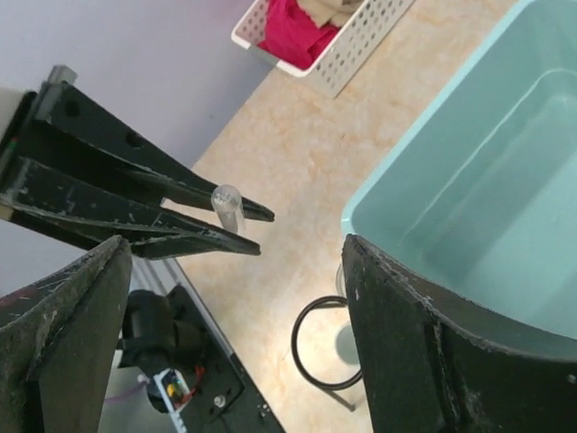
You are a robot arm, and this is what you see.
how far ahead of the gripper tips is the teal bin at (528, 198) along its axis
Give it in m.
0.210 m.
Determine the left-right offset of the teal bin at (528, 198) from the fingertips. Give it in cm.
29.5 cm to the right.
